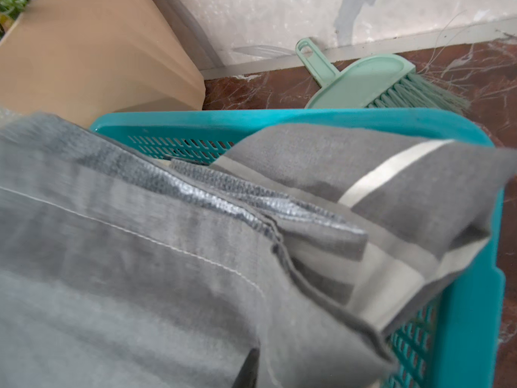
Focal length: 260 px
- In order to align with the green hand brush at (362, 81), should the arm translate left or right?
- Right for the green hand brush at (362, 81).
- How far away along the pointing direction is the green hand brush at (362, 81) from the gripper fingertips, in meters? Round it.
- Approximately 0.23 meters.
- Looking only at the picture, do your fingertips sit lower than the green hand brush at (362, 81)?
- Yes.
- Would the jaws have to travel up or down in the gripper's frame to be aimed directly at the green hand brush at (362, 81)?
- The gripper should go up.
